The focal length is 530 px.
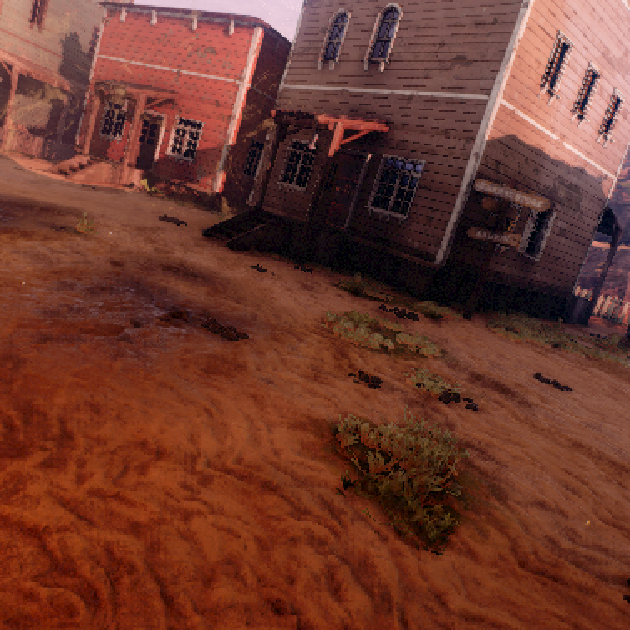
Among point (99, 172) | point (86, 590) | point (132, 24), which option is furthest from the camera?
point (132, 24)

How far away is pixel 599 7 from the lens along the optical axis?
13616mm

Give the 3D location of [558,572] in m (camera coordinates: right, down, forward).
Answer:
(1.46, 1.54, 3.49)

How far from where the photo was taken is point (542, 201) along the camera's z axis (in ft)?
37.4

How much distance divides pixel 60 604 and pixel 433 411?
4.24 m

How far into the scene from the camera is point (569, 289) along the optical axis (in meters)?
18.4

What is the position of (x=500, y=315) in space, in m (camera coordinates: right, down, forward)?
(4.73, -0.06, 14.20)

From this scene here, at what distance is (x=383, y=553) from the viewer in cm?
308

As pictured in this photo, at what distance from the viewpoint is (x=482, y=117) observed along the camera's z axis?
40.4 ft

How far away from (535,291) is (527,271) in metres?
0.90

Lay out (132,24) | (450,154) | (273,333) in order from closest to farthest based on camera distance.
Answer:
(273,333) → (450,154) → (132,24)

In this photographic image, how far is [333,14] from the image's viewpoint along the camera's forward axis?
1585 centimetres

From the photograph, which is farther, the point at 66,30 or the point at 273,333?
the point at 66,30

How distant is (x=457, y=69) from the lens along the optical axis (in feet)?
42.0

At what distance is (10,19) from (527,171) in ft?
73.0

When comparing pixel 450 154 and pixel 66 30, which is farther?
pixel 66 30

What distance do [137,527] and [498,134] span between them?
1243 centimetres

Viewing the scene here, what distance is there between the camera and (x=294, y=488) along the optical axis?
3.42 m

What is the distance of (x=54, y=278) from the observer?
6.22m

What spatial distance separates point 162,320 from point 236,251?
22.8ft

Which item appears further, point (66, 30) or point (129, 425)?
point (66, 30)

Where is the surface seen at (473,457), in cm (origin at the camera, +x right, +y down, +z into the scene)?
(137, 122, 490)

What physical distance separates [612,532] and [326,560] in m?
2.63
